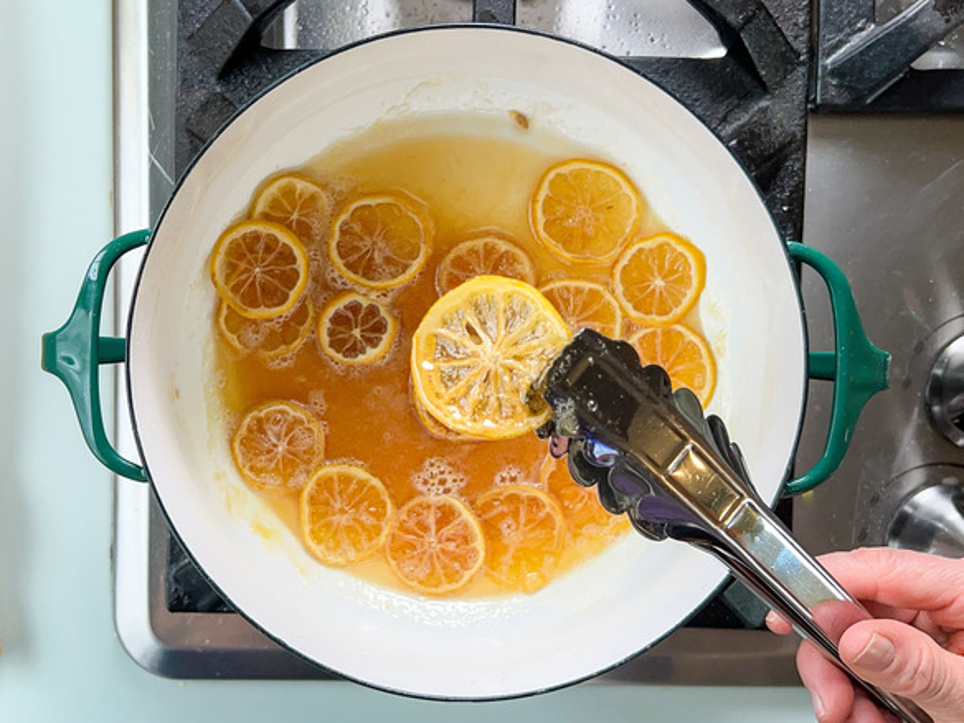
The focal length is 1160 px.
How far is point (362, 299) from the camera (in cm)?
52.1
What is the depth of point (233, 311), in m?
0.511
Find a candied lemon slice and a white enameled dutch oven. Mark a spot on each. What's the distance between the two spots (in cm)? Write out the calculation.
Candied lemon slice: pixel (486, 357), depth: about 49.0 cm
White enameled dutch oven: pixel (420, 621), depth: about 52.0 cm
Offset in the image plane: about 12.2 cm
Depth offset = 52.0 - 49.0 = 3.0 cm
Distance = sqrt(offset in the image plane^2 + depth offset^2) = sqrt(12.2^2 + 3.0^2) = 12.6 cm
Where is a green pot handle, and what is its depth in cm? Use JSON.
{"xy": [841, 368], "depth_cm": 44.5}
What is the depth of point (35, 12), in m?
0.521
